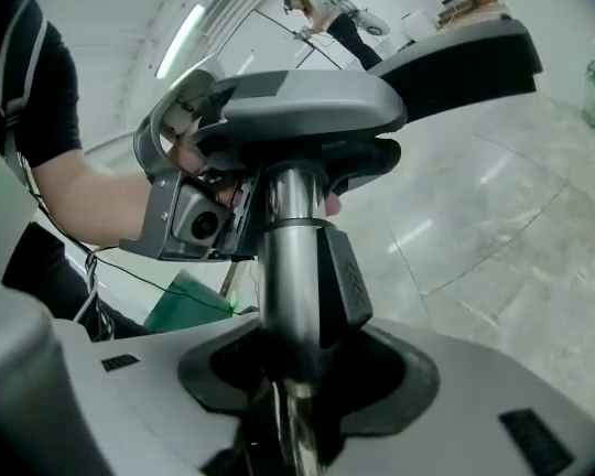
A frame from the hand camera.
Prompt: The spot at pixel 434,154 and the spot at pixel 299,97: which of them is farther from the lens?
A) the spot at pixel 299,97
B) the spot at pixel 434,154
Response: B

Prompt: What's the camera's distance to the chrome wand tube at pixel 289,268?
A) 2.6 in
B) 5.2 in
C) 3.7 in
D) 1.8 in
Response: A

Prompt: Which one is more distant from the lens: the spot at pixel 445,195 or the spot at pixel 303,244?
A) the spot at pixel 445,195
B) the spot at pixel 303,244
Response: A

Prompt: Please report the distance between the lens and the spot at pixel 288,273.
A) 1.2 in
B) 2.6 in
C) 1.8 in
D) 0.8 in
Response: B

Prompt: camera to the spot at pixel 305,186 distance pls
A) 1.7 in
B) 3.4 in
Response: B

